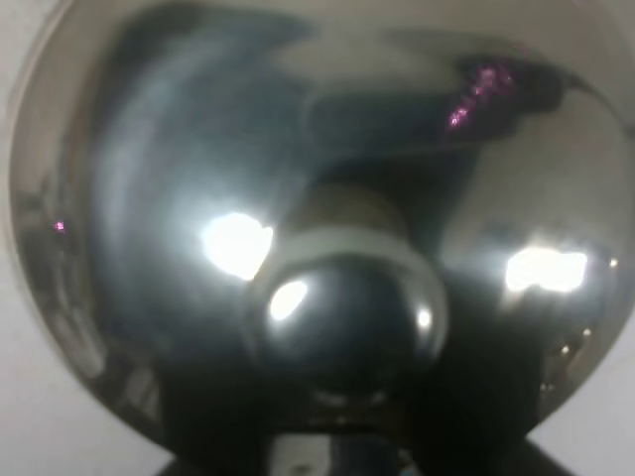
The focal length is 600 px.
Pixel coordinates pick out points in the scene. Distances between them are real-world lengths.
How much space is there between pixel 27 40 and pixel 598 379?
177mm

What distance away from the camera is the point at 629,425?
0.177 meters

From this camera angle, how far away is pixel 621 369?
17.2 cm

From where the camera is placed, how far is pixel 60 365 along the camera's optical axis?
0.173 metres

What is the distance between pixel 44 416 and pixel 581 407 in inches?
6.20

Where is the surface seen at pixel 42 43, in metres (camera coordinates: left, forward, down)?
(0.067, 0.148, -0.049)

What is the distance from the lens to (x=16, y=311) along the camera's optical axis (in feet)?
0.553

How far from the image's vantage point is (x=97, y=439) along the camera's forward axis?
7.10 inches

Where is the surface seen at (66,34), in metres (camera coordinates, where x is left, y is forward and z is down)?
(0.061, 0.148, -0.051)

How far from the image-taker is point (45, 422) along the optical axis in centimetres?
17.9

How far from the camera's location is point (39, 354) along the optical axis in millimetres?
172

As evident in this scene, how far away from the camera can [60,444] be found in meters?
0.181

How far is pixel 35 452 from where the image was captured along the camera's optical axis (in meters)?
0.182

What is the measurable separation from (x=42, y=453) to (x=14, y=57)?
115 millimetres

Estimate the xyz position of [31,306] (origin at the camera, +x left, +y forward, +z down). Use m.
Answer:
(0.079, 0.167, 0.018)
